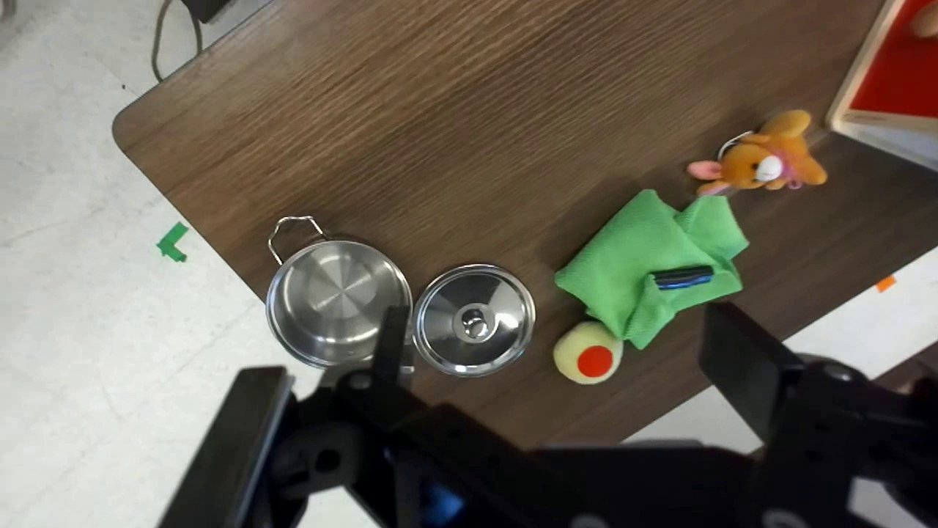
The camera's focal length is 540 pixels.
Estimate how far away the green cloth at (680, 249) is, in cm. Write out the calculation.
True span: about 13.3 cm
Edges: (604, 325), (728, 202)
Span in the image = sqrt((728 - 604)^2 + (325 - 202)^2) = 175 px
Distance from the camera = focal length * true span / span in the image = 540 * 13.3 / 175 = 41.0 cm
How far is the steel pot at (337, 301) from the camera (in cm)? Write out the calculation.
True span: about 9.9 cm
Edges: (297, 358), (355, 240)
Span in the image = sqrt((355 - 297)^2 + (358 - 240)^2) = 131 px
Distance from the camera = focal length * true span / span in the image = 540 * 9.9 / 131 = 40.8 cm
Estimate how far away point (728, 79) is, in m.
0.398
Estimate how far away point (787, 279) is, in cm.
46.9
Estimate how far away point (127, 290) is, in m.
1.108
